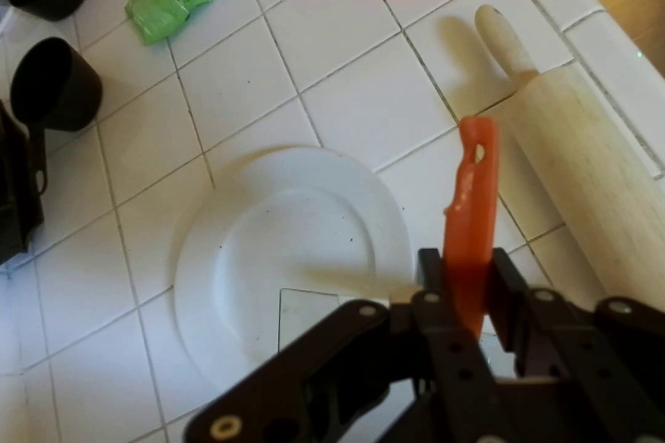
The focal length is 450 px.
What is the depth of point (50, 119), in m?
0.469
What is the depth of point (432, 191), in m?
0.361
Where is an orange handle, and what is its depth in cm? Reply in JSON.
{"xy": [473, 175], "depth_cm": 15.8}
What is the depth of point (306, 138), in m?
0.412
